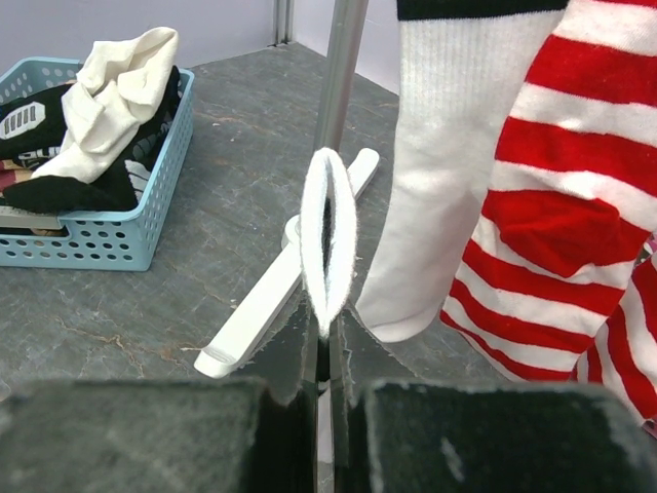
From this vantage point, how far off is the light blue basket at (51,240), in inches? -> 15.5 in
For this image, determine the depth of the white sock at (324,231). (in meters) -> 0.137 m
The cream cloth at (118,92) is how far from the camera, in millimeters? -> 442 mm
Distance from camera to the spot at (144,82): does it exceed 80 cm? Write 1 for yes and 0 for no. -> 0
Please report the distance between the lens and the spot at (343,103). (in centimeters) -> 36.0 cm
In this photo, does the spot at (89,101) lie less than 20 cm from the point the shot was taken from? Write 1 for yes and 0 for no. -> 0
